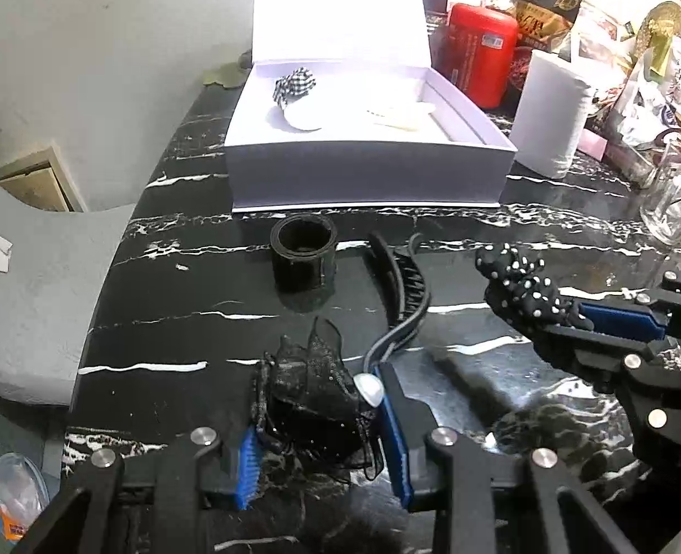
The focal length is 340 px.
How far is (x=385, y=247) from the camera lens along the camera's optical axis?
209mm

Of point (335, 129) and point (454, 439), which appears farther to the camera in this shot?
point (335, 129)

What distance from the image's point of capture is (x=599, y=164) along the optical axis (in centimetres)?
37.5

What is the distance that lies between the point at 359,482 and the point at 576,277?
0.224m

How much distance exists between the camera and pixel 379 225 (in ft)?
0.817

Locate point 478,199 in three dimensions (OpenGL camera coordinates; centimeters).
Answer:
(11.7, 6.5, -26.7)

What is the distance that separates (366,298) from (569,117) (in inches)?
11.27

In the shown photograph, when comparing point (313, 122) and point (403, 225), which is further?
point (313, 122)

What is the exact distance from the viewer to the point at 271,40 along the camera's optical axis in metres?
0.338

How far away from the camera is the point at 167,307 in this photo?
0.194 metres

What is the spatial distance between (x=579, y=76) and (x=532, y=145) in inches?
3.96

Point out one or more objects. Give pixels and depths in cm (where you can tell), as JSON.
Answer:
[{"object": "checked scrunchie", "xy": [295, 82], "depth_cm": 29.1}, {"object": "open white box", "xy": [369, 174], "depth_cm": 24.0}, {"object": "black lace hair bow", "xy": [314, 396]}, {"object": "black cylinder", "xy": [304, 257], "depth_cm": 19.0}, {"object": "paper roll", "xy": [552, 113], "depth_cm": 27.0}, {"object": "black marble table", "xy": [530, 235], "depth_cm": 25.5}]

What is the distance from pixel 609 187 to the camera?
33.5cm

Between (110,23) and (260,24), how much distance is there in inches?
15.12

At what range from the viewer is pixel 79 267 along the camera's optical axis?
54.8 cm

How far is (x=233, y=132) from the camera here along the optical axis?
225 millimetres

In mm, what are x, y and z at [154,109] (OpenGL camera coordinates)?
(-381, 350, -568)

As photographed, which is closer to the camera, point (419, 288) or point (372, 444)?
point (372, 444)
